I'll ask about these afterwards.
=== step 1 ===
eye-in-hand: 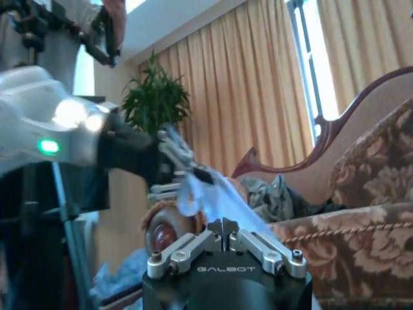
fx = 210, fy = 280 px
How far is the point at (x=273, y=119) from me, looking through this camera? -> 2.47 metres.
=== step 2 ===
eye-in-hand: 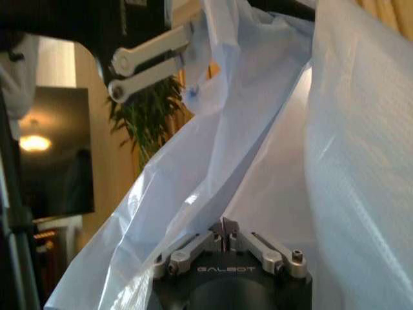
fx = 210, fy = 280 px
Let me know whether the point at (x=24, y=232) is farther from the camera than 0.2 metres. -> Yes.
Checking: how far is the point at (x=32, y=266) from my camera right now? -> 0.36 metres.
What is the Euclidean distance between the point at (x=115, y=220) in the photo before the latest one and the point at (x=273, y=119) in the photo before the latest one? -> 2.11 metres.
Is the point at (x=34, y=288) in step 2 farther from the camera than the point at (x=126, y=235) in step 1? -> No.
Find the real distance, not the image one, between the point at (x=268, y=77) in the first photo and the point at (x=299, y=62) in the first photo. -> 0.35 metres.
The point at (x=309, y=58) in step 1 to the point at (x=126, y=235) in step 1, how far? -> 2.73 metres.
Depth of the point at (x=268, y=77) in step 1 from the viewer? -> 2.49 metres.
